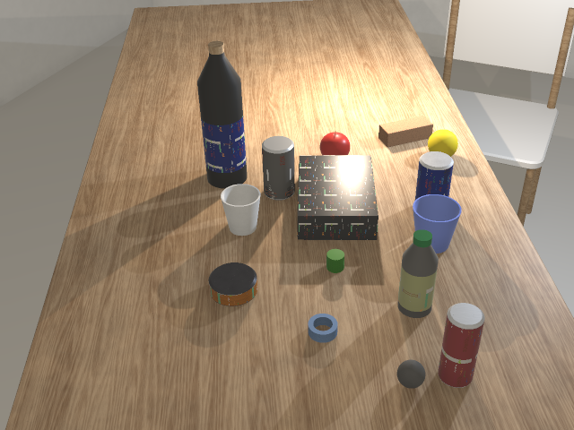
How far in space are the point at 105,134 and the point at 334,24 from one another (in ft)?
2.976

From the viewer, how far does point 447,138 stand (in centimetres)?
156.2

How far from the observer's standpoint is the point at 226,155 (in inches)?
58.23

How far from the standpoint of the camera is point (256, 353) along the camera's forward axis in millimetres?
1144

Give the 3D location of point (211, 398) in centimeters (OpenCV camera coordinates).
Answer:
(-11.5, 27.8, 107.3)

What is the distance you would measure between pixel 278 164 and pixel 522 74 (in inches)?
107.79

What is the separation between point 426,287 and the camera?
1160 millimetres

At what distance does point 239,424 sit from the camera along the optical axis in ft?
3.391

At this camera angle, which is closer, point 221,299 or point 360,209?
point 221,299

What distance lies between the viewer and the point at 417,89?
74.42 inches

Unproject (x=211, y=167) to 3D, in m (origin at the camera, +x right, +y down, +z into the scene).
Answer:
(-0.162, -0.100, 1.509)

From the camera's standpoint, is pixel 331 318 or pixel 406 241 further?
pixel 406 241

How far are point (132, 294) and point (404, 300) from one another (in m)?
0.480

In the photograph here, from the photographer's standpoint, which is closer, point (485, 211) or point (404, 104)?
point (485, 211)

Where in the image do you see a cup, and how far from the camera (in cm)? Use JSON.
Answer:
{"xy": [437, 211], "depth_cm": 136.0}

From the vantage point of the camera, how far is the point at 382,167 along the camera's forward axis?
5.198ft

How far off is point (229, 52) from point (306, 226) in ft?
3.057

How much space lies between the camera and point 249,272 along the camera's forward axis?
1.251 metres
